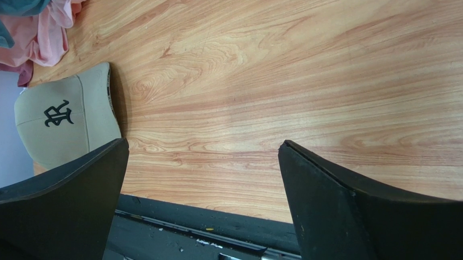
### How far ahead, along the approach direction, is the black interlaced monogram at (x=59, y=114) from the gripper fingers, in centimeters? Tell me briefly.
19.2 cm ahead.

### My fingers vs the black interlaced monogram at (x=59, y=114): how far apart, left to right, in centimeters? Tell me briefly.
My estimate is 24.0 cm to the left.

